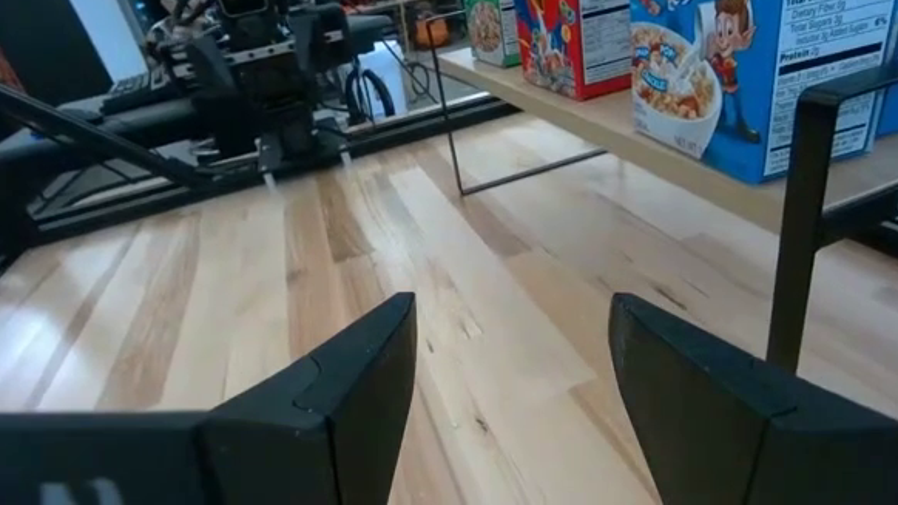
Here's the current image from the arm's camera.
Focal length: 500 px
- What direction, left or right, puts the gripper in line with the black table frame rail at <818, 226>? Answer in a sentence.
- It's right for the black table frame rail at <818, 226>.
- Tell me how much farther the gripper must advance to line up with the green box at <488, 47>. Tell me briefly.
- 31.3 cm ahead.
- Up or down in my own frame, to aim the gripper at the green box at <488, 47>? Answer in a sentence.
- To aim directly at the green box at <488, 47>, the end effector must shift, in its own frame, up.
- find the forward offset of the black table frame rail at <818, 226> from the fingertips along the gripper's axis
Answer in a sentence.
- That'd be 3.4 cm.
